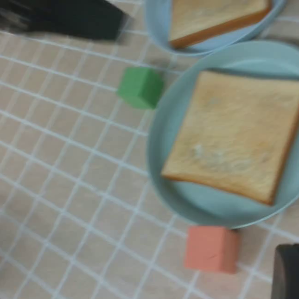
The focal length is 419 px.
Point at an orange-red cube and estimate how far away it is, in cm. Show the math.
Location: (211, 248)
Endpoints: (186, 245), (238, 252)
Apparent size = sqrt((238 - 186)^2 + (252 - 245)^2) = 52 px
Actual size ≈ 4.7 cm
Depth = focal length * actual size / apparent size = 419 * 4.7 / 52 = 37.9 cm
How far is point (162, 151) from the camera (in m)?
0.452
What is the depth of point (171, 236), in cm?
42.1
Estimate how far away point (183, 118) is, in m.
0.458
